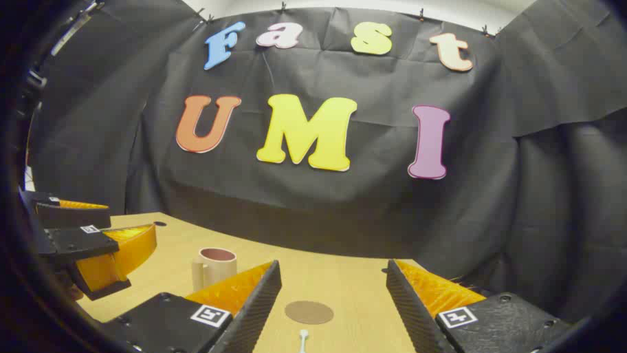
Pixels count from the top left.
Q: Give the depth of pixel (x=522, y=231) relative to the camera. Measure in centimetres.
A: About 53.2 centimetres.
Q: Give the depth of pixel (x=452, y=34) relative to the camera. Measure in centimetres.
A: About 77.5 centimetres.
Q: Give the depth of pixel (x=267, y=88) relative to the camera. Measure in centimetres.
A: About 89.0 centimetres.
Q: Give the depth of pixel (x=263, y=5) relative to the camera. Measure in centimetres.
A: About 109.1 centimetres.
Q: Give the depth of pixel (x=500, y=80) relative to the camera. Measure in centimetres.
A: About 67.5 centimetres.
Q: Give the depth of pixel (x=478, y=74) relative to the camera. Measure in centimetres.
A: About 69.7 centimetres.
